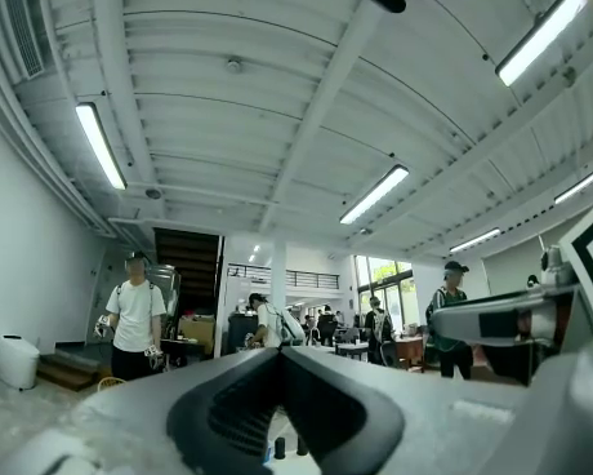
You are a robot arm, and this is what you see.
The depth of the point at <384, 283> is 5.53 metres.
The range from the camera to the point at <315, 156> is 2.09 metres.
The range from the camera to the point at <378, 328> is 2.73 metres.
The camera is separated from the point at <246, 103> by 1.48 metres.
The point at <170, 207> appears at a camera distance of 2.75 metres.
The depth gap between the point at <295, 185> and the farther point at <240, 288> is 1.40 metres.
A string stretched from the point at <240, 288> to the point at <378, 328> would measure 2.74 metres.
